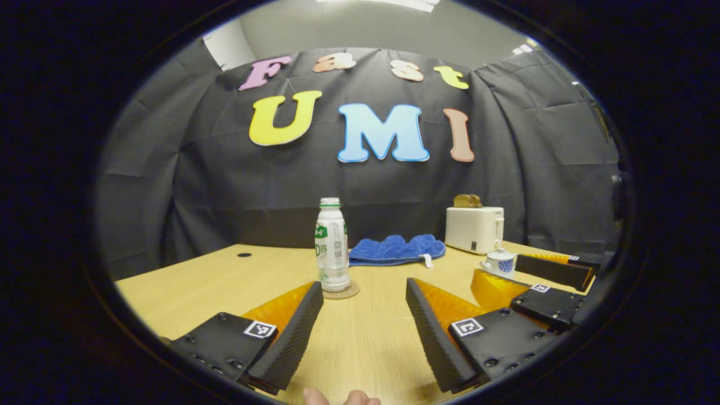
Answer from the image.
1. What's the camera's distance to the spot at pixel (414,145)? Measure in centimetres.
68.7 centimetres or so.
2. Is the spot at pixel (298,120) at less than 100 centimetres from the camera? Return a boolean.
True
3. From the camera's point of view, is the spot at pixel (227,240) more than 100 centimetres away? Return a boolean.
False
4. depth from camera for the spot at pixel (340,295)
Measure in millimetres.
I'd say 312 millimetres.
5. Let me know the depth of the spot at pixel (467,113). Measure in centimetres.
Somewhere near 72.5 centimetres.
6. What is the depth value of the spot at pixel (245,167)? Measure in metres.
Approximately 0.626 metres.
